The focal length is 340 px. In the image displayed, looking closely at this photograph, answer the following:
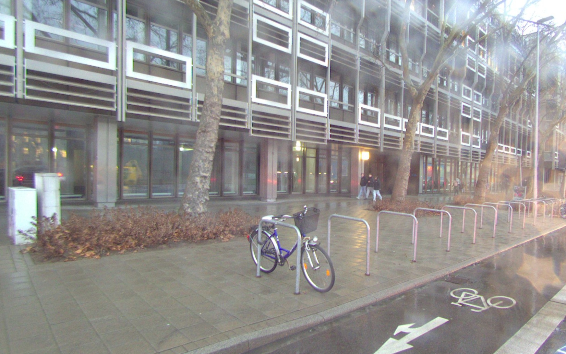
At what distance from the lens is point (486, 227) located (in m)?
10.8

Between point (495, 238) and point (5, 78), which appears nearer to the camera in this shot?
point (495, 238)

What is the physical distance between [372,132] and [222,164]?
31.7ft

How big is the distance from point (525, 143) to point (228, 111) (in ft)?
156

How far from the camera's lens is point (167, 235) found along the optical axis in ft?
22.4

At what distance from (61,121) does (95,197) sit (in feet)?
12.3

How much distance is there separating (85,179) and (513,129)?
4320 cm

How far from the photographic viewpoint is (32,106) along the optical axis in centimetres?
1091

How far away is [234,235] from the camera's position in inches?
309

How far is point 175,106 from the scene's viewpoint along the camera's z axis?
13.3 m

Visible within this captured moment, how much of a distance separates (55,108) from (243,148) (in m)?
9.48

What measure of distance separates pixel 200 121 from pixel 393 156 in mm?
22664

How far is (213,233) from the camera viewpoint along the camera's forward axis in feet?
24.6

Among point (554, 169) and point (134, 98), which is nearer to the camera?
point (134, 98)

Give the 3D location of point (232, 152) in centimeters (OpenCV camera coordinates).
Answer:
(-274, -132, 1889)

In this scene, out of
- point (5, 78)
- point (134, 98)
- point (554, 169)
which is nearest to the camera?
point (5, 78)

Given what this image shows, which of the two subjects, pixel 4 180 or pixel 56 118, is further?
pixel 56 118

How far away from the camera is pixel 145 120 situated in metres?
13.2

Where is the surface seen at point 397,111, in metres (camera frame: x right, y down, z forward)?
(8.23, -4.53, 24.17)

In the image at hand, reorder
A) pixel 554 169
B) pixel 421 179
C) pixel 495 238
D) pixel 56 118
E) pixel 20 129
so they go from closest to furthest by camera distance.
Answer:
1. pixel 495 238
2. pixel 56 118
3. pixel 20 129
4. pixel 421 179
5. pixel 554 169

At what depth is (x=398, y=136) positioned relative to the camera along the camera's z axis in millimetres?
22774

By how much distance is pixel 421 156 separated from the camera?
2644 cm

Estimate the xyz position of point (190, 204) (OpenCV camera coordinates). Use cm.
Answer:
(-227, 65, 844)
